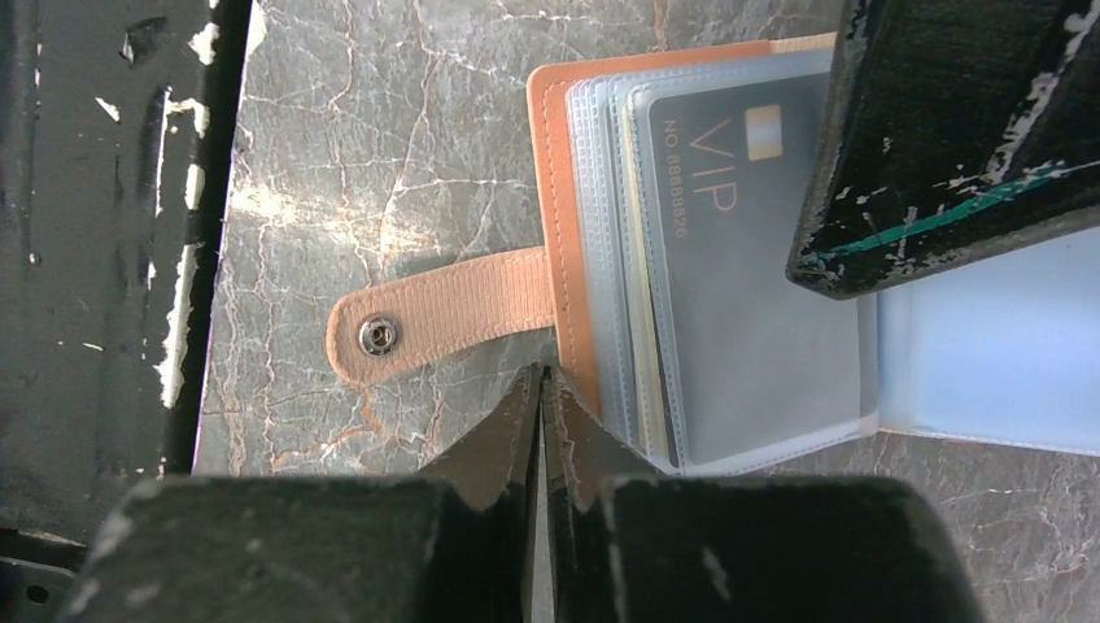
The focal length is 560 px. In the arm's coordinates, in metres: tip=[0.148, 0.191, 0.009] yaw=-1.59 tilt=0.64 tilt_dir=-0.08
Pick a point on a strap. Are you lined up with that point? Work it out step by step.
Strap: pixel (479, 299)
Going straight down, the gripper lands at: (540, 370)
Error right in the picture ≈ -0.015 m
Error up in the picture ≈ 0.022 m
Picture right, in the arm's axes = (cos(yaw), sin(yaw)) = (cos(-1.59), sin(-1.59)) = (-0.019, -1.000)
Picture up, in the arm's axes = (-sin(yaw), cos(yaw)) = (1.000, -0.019)
Move = error right · picture right + error up · picture up = -0.015 · (-0.019, -1.000) + 0.022 · (1.000, -0.019) = (0.022, 0.015) m
New position = tip + move = (0.148, 0.191) + (0.022, 0.015) = (0.170, 0.206) m
Distance to move = √(0.022² + 0.015²) = 0.027 m
Lined up (within 0.02 m)? 0.027 ≥ 0.02, so no
